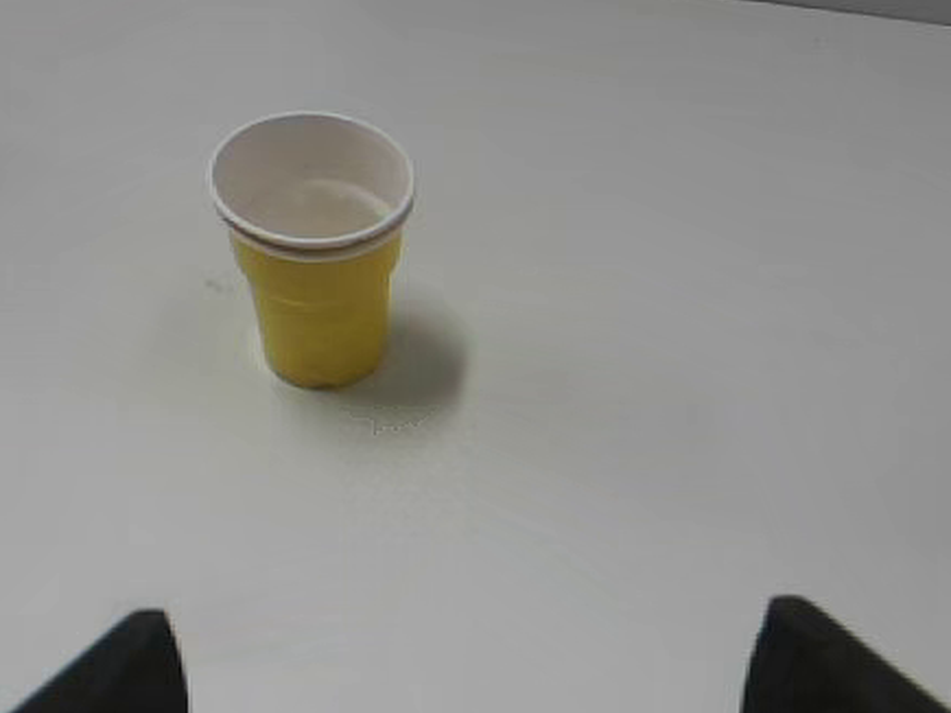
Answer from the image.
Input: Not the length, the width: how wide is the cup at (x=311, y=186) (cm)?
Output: The real-world width of the cup at (x=311, y=186) is close to 5.7 cm.
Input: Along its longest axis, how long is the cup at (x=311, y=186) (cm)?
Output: The maximum extent of the cup at (x=311, y=186) is roughly 9.4 cm.
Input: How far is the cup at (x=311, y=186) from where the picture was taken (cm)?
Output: The image puts the cup at (x=311, y=186) at a depth of 39.7 cm.
